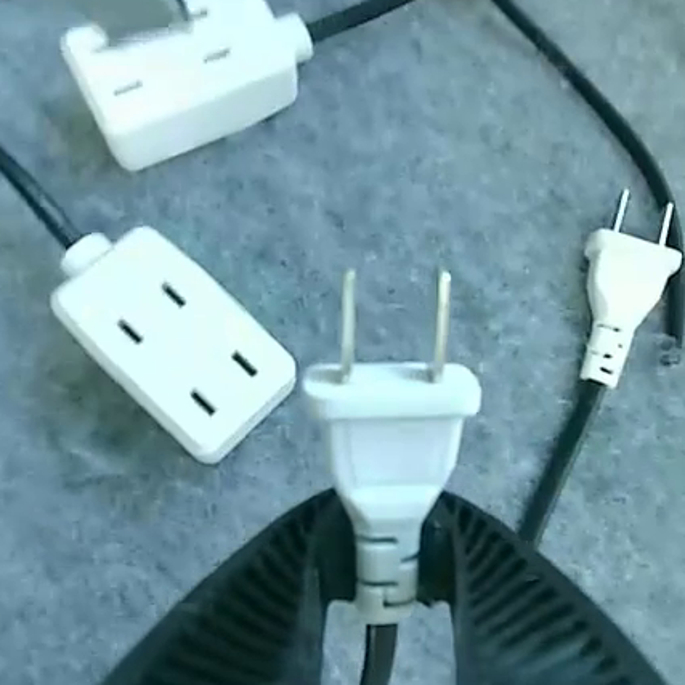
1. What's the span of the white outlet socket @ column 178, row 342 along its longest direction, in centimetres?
Somewhere around 5.7cm.
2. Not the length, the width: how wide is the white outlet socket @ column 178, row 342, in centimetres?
I'd put it at 3.0cm.
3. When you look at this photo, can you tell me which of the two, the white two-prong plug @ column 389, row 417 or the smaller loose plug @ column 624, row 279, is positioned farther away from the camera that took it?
The smaller loose plug sits farther back.
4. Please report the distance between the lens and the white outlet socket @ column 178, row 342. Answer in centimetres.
Around 15.7cm.
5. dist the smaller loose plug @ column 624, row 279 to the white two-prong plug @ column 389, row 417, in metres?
About 0.102m, straight-line.
